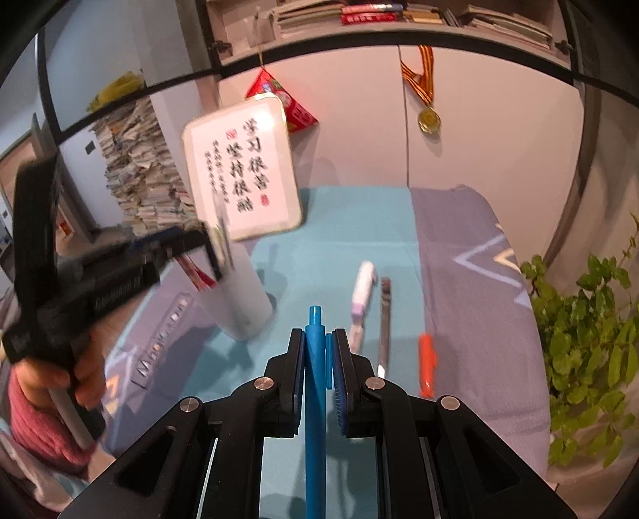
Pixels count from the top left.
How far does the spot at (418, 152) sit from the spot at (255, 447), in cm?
~68 centimeters.
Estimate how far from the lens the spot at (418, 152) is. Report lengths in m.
~0.56 meters.
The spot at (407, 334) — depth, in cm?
~25 centimeters.
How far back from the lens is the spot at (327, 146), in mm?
~623 millimeters.
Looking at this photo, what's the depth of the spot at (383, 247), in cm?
~34 centimeters.
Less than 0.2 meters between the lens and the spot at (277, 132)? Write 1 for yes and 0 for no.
0
